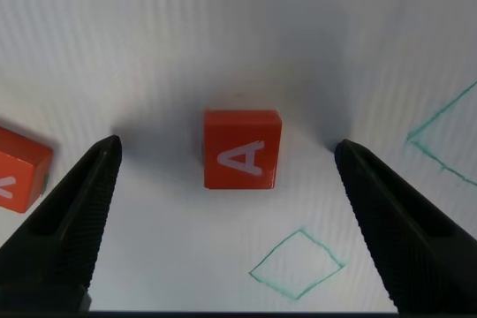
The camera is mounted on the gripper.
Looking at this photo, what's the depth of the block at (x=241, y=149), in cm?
10.8 cm
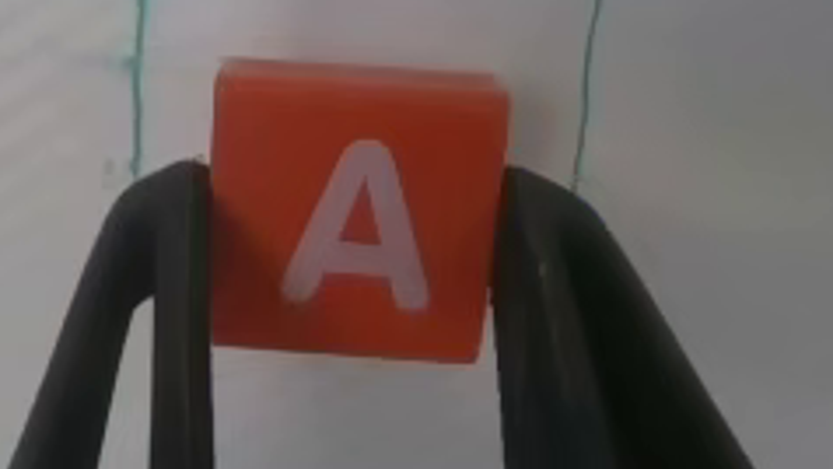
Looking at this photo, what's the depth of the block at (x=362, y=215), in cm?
11.4 cm
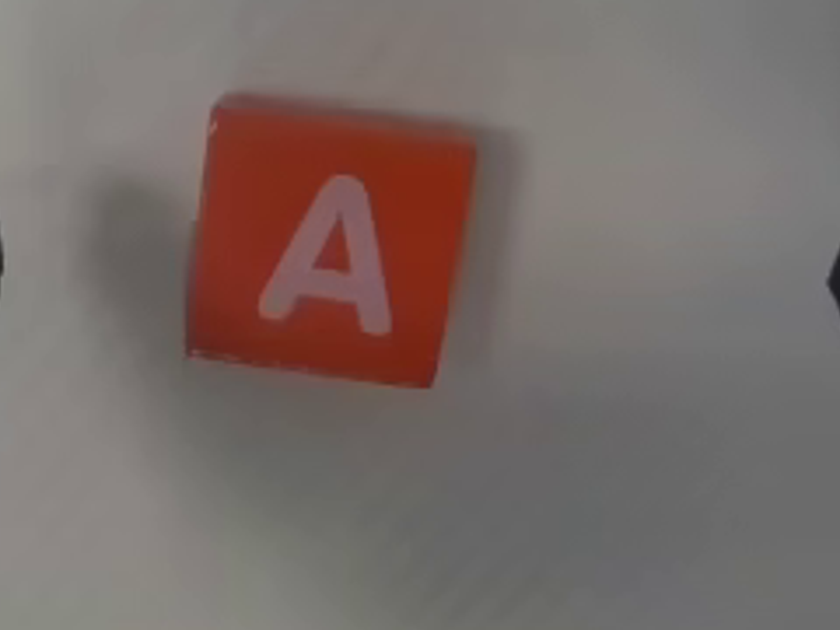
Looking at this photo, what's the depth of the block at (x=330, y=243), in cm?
12.9 cm
